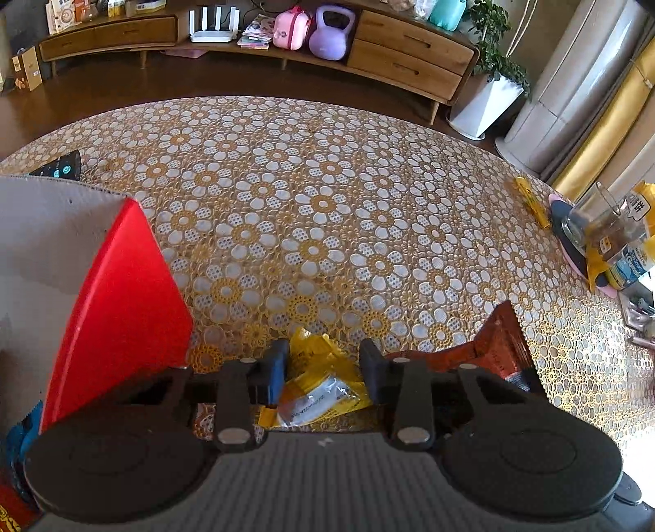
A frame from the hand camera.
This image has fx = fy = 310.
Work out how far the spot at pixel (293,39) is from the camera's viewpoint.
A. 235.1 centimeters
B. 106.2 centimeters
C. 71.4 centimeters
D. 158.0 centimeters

B

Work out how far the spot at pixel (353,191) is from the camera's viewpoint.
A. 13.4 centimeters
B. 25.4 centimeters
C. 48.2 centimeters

B

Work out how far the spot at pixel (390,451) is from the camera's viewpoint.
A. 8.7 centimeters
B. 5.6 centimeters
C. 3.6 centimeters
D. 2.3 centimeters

B

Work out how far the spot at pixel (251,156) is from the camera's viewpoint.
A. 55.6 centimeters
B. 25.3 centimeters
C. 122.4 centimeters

B

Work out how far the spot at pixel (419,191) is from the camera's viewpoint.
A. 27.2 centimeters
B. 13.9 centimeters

A

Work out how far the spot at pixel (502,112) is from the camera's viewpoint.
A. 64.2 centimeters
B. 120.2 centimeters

B

